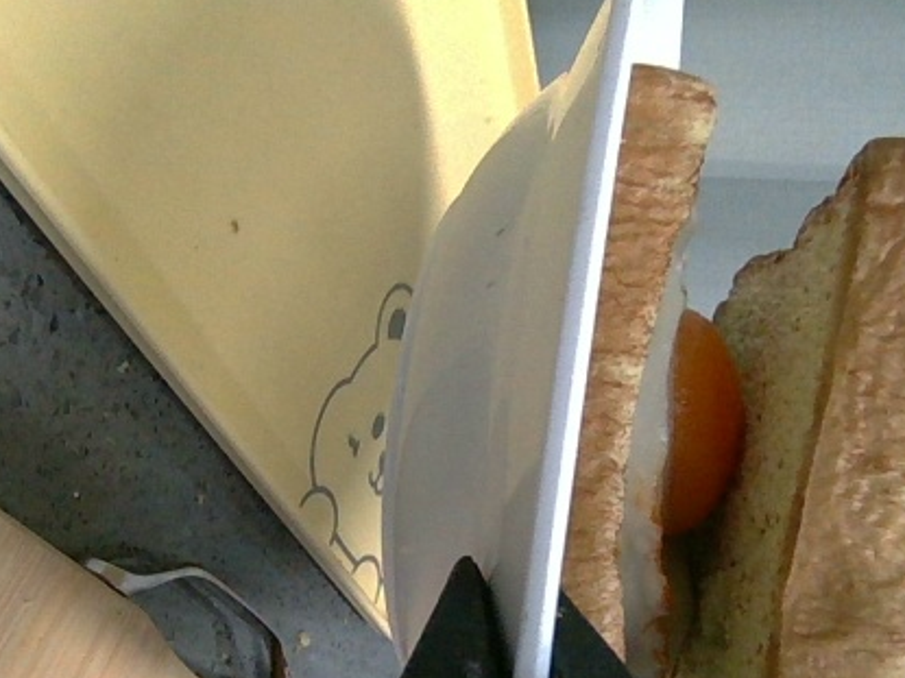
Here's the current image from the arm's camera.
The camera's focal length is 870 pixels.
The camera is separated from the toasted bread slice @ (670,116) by 10.8 cm.
